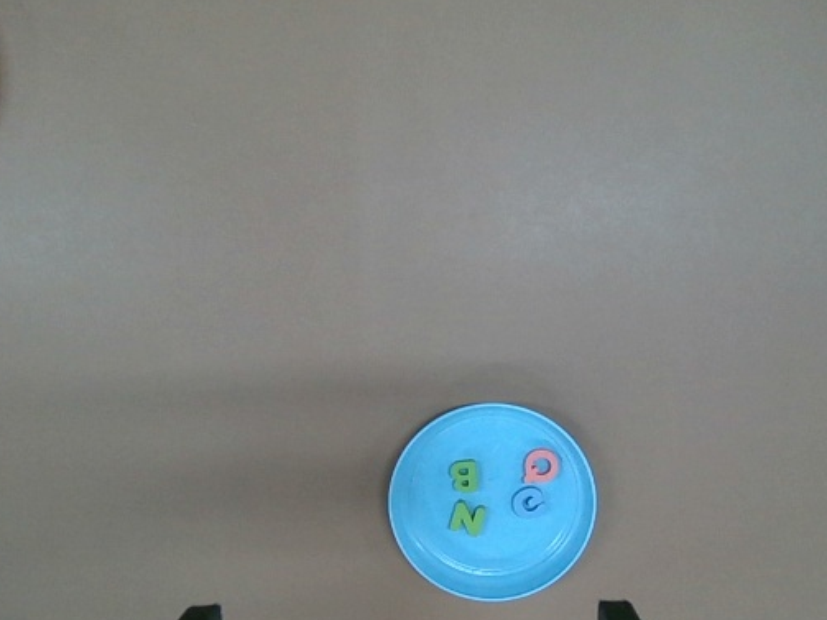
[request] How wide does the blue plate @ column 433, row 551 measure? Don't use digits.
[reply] Twenty centimetres.
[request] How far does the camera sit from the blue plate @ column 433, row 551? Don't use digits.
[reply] Sixty-three centimetres.
